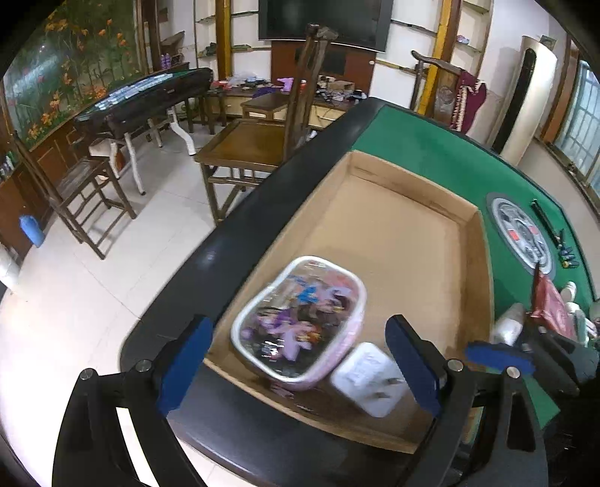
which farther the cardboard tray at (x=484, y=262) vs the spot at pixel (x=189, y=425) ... The cardboard tray at (x=484, y=262)
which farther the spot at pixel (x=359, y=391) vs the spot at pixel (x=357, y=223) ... The spot at pixel (x=357, y=223)
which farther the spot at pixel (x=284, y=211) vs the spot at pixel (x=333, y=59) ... The spot at pixel (x=333, y=59)
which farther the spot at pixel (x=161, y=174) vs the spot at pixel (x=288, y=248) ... The spot at pixel (x=161, y=174)
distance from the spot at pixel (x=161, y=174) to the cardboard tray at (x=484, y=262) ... 2.024 meters
